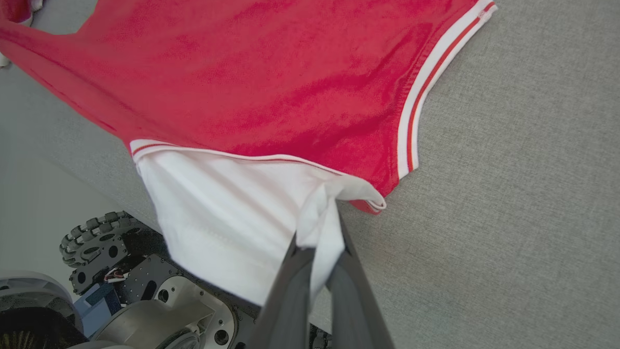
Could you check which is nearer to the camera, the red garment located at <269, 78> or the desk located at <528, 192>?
The desk, it seems.
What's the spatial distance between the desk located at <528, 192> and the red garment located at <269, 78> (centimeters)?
21.9 cm or so.
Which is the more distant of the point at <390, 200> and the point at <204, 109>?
the point at <204, 109>
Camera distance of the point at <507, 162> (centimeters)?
It's about 17.9 cm away.
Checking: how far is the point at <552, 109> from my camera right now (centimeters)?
About 17.8 cm from the camera.
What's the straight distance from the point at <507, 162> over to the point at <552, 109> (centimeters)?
It comes to 5.1 cm.
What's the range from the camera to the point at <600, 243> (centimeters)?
Its depth is about 15.8 cm.
